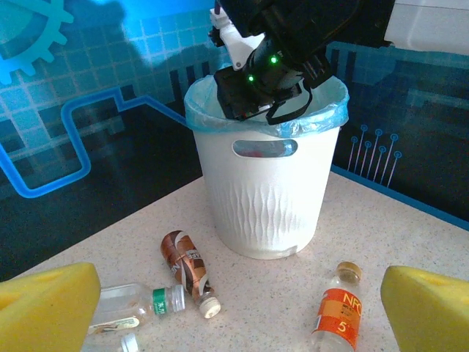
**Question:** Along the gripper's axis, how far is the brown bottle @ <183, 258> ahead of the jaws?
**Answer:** Approx. 12.2 in.

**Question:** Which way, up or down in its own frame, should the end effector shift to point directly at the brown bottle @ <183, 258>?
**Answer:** You'd move down.

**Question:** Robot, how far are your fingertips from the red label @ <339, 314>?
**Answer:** Around 14.6 in, I'd say.

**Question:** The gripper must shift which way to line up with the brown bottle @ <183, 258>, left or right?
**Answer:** left

